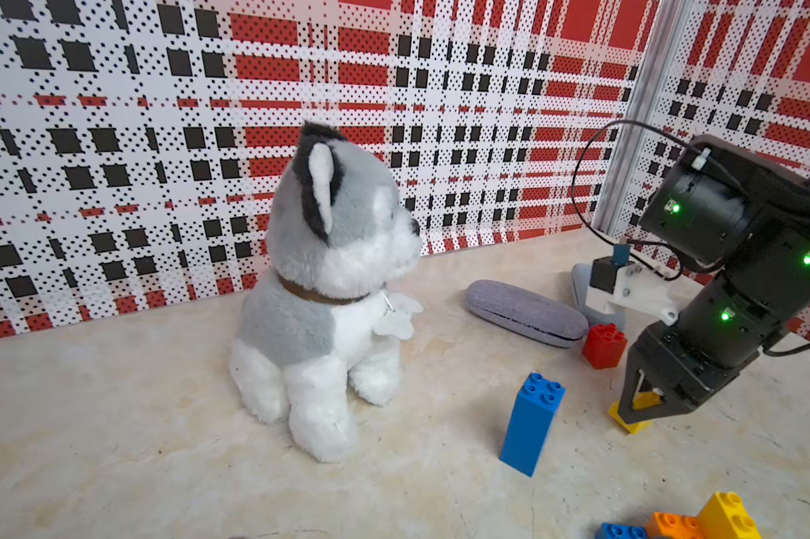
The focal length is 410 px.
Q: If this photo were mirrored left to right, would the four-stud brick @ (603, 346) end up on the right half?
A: No.
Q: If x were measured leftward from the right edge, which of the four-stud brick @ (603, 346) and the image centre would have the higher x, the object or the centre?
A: The centre.
